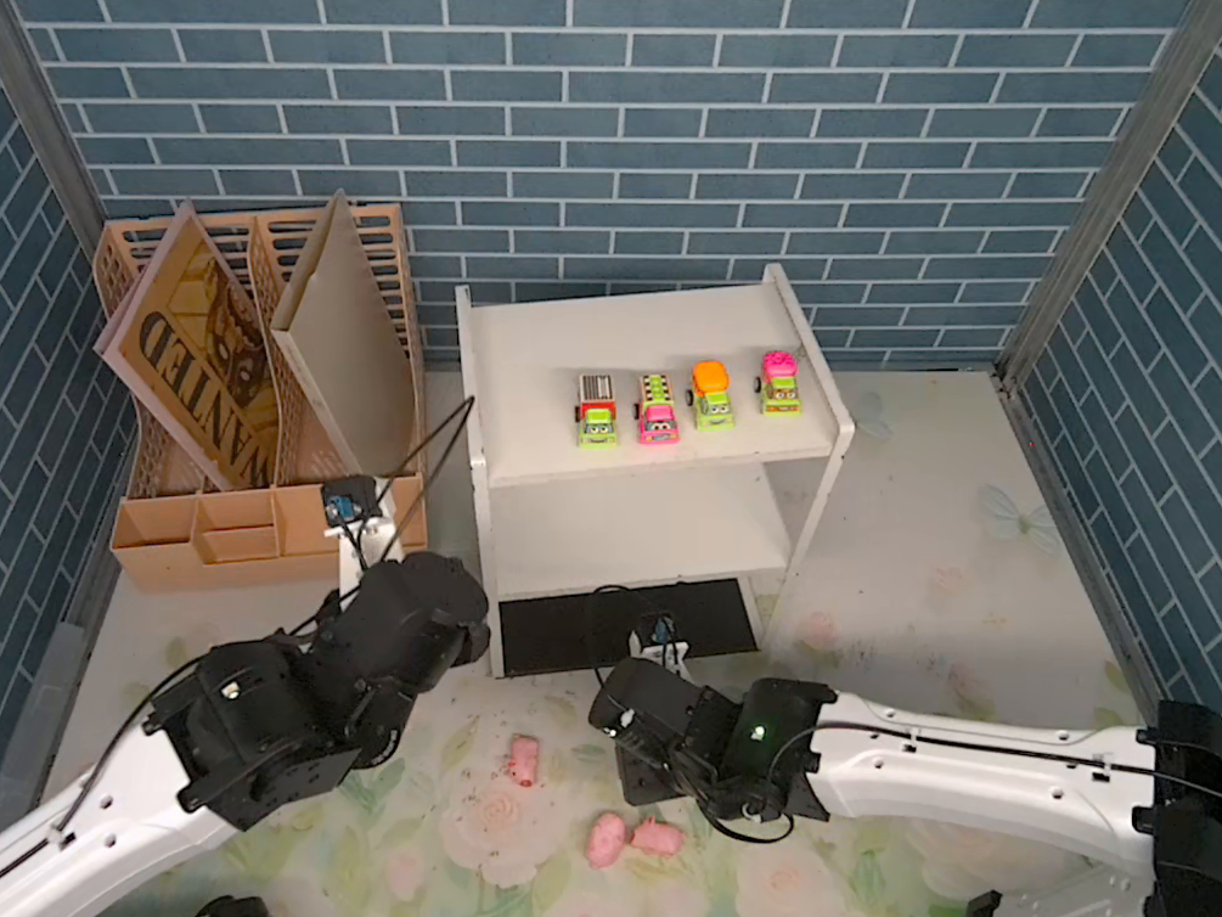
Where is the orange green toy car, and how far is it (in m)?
(708, 395), 0.697 m
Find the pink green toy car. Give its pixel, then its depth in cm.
(777, 381), 70.7 cm
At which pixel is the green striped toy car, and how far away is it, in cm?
(659, 425), 68.4 cm
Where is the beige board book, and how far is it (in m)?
(336, 322), 0.978 m
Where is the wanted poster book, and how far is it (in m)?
(190, 333), 0.945 m
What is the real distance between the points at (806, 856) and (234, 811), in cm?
59.1
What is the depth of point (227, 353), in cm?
101.4
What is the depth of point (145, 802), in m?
0.430
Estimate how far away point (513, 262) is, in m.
1.136
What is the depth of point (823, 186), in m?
1.052
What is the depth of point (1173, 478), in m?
0.962
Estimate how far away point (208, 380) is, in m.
0.970
